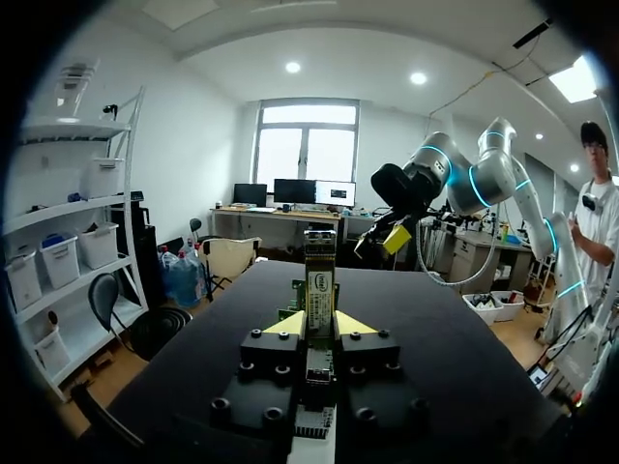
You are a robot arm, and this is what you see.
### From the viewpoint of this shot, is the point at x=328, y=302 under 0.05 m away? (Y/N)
N

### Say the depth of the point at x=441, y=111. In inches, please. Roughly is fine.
91 in

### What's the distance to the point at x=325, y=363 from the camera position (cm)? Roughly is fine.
19 cm

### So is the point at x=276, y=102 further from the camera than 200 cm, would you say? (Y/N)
Y

